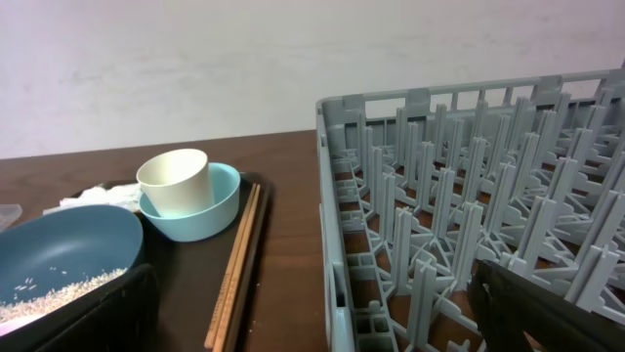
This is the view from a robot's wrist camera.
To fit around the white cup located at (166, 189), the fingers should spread 2.7 inches.
